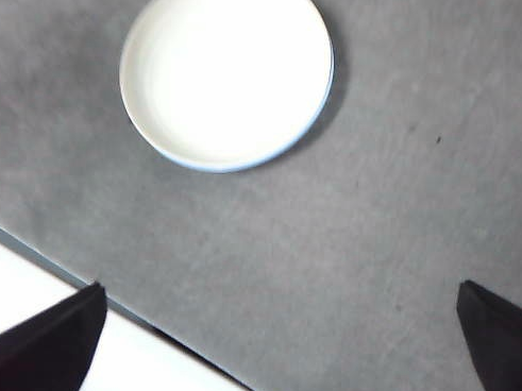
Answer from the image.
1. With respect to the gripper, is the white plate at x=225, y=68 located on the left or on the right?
left
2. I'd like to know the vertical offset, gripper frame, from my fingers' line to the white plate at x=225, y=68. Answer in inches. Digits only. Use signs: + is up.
0.2
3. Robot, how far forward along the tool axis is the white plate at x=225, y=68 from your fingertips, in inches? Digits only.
15.1
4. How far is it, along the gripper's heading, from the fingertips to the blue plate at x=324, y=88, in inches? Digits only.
12.9
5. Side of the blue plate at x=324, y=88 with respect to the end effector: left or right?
right
